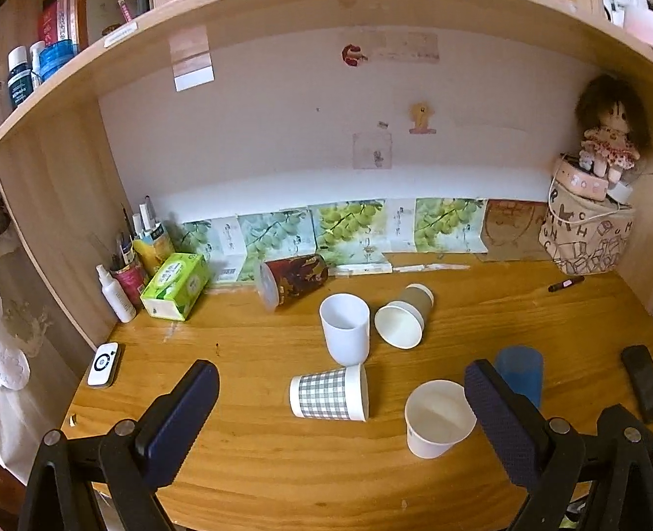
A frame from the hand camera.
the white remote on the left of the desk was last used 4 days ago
> In terms of distance to the camera, which is greater: pixel (281, 290) or the toppled checked paper cup seen at (329, 393)?
Pixel (281, 290)
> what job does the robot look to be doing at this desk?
probably picking up or sorting cups
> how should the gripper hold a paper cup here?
gently, so it doesn't crush
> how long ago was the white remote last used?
4 days ago
> If I'm looking through this camera, how far away is pixel (502, 194)? In inches, please. Round it.
21 inches
> In this picture, how far from the camera is pixel (427, 417)? In inches, please. Round it.
10 inches
> How long would a straight line from pixel (156, 361) to the toppled checked paper cup seen at (329, 393) be? In inches, please. Round it.
13 inches
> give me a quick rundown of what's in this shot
Two dark robot grippers reach over a wooden desk with several cups, some upright and some tipped over, with a tissue pack, pens, a white remote and a doll in a basket around the edges.
